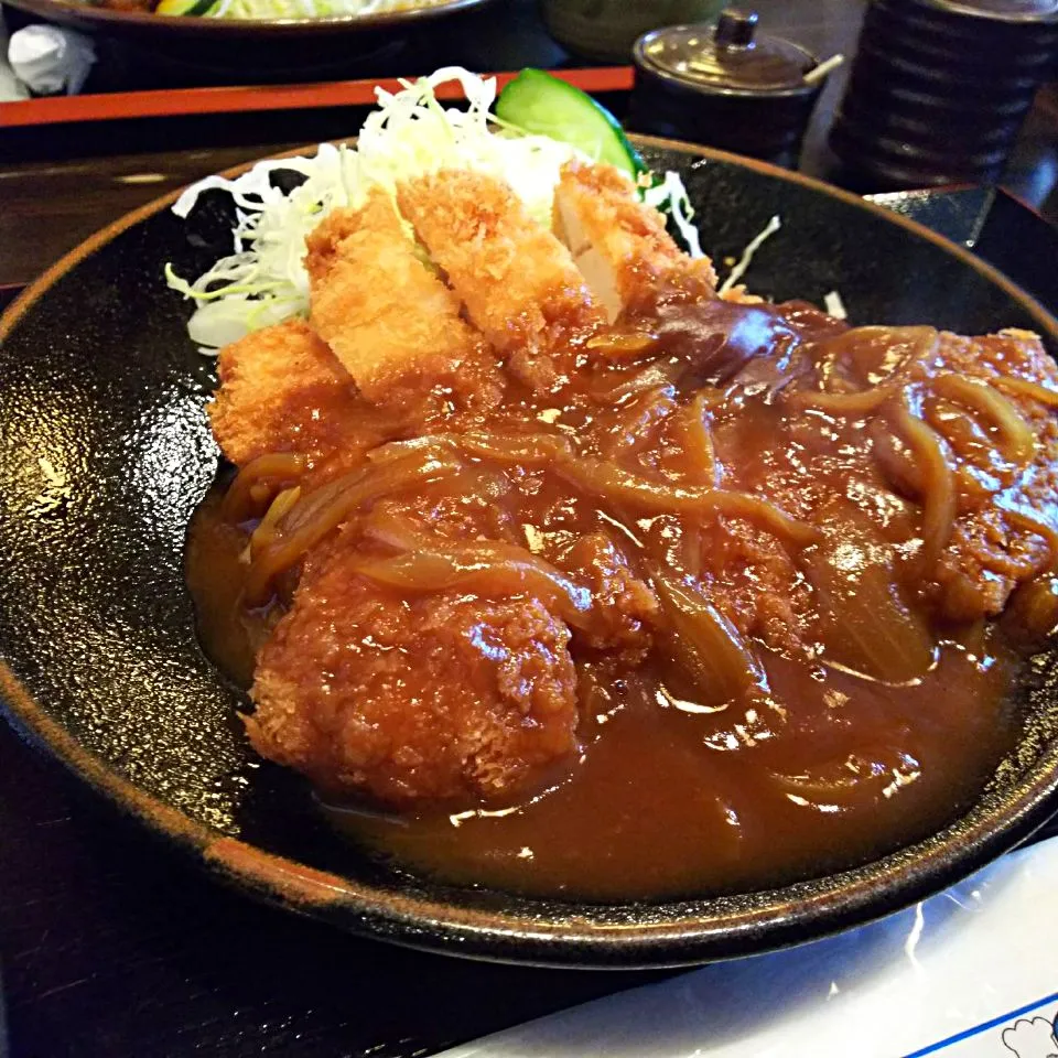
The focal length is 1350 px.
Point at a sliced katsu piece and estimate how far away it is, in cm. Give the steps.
Position in the image: (414, 690)
Opposite edges: (256, 673), (576, 710)
Size in pixels = √((576 - 256)² + (710 - 673)²) = 322 px
True size ≈ 7.2 cm
Depth = focal length · true size / size in pixels = 1350 · 7.2 / 322 = 30.2 cm
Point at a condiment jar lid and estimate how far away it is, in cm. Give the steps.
Position in the image: (725, 56)
Opposite edges: (635, 47), (816, 63)
Size in pixels = √((816 - 635)² + (63 - 47)²) = 182 px
True size ≈ 6.7 cm
Depth = focal length · true size / size in pixels = 1350 · 6.7 / 182 = 49.7 cm
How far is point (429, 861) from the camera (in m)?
0.295
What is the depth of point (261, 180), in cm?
42.0
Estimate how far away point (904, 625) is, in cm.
32.0
